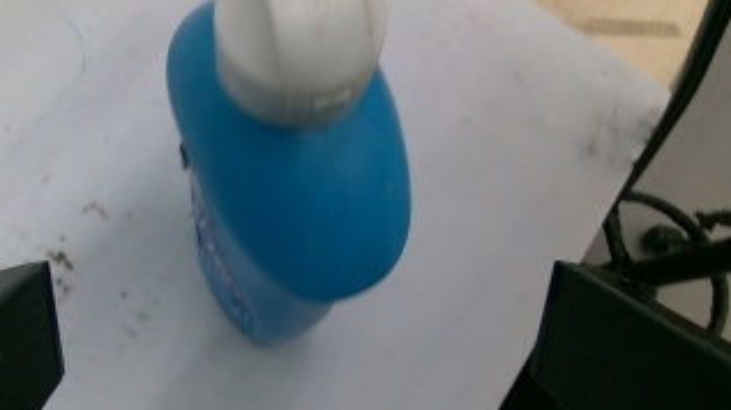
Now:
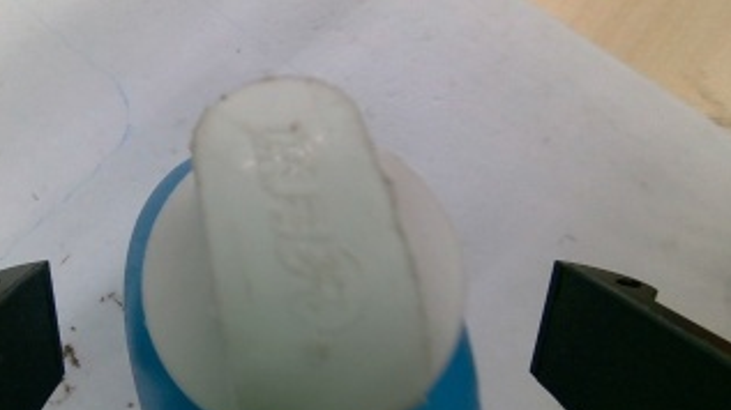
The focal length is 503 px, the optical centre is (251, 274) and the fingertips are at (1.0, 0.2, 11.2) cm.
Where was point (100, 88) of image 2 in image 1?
[52, 25]
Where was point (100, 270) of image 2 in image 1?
[79, 185]
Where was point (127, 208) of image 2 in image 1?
[96, 129]
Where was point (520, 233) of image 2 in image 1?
[425, 122]
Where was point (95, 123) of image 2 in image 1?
[53, 57]
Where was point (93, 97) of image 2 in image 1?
[47, 34]
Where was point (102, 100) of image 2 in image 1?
[56, 36]
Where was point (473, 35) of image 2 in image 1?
out of view
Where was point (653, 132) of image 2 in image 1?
[521, 32]
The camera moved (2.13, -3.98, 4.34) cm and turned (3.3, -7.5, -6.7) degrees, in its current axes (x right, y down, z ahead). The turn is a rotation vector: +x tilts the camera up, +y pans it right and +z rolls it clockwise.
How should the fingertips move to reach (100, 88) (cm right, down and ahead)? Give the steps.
In image 1: (52, 25)
Lens distortion: small
Without the rotation = (52, 25) rotated by (-3.3, 7.5, 6.7) degrees = (155, 52)
Parallax in x = 155 - 100 = 55 px
Pixels from centre = 155 - 251 = -96 px
Depth = (focal length * move right - pixels from centre * move ahead) / parallax = (503 * 2.13 - (-96) * 4.34) / 55 = (1071.39 - (-416.64)) / 55 = 1488.03 / 55 = 27.1 cm
Right of the camera = (x - centre x) * depth / focal length = (100 - 251) * 27.1 / 503 = -8.1 cm
Down from the camera = (y - centre y) * depth / focal length = (88 - 274) * 27.1 / 503 = -10.0 cm
From the fingertips = (right, down, depth) - fingertips = (-8.1, -10.0, 27.1) - (1.0, 0.2, 11.2) = (-9.1, -10.2, 15.9) cm
Would closing now pinch that exact spot? no
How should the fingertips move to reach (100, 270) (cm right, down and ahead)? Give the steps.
In image 1: (79, 185)
Lens distortion: small
Without the rotation = (79, 185) rotated by (-3.3, 7.5, 6.7) degrees = (160, 202)
Parallax in y = 202 - 270 = -68 px
Pixels from centre = 202 - 274 = -72 px
Depth = (focal length * move down - pixels from centre * move ahead) / parallax = (503 * (-3.98) - (-72) * 4.34) / (-68) = (-2001.94 - (-312.48)) / (-68) = -1689.46 / (-68) = 24.8 cm
Right of the camera = (x - centre x) * depth / focal length = (100 - 251) * 24.8 / 503 = -7.4 cm
Down from the camera = (y - centre y) * depth / focal length = (270 - 274) * 24.8 / 503 = -0.2 cm
From the fingertips = (right, down, depth) - fingertips = (-7.4, -0.2, 24.8) - (1.0, 0.2, 11.2) = (-8.4, -0.4, 13.6) cm
Would closing now pinch that exact spot? no
